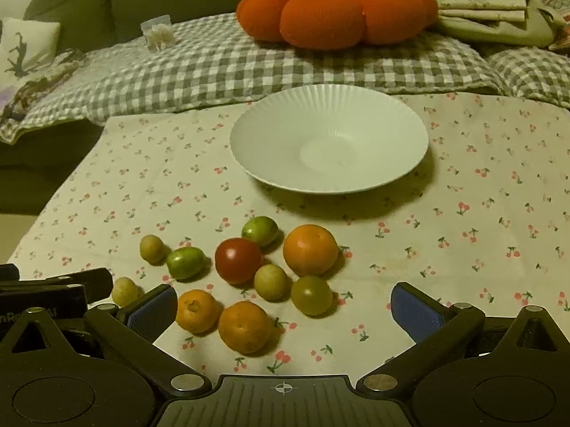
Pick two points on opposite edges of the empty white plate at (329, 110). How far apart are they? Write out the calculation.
Actual size ≈ 20.8 cm
Edges: (229, 139), (428, 139)
Size in pixels = 428 − 229 = 199 px
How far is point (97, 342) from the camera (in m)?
0.073
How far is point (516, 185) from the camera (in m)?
0.289
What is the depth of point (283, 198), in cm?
32.8
